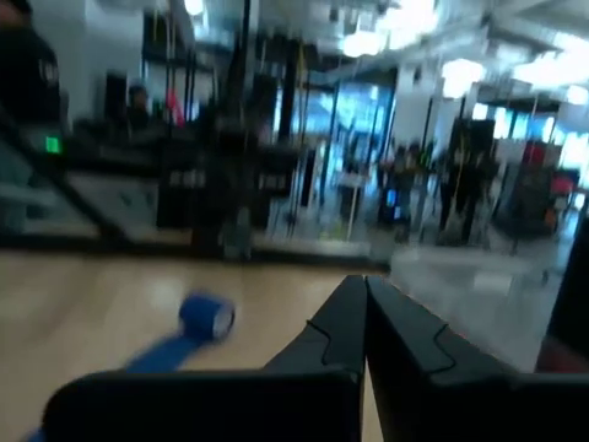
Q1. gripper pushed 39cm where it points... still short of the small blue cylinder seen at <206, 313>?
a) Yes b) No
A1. b)

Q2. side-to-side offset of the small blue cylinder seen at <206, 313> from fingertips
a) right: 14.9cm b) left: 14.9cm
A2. b)

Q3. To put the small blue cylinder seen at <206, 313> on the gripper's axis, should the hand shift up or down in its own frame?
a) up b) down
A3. b)

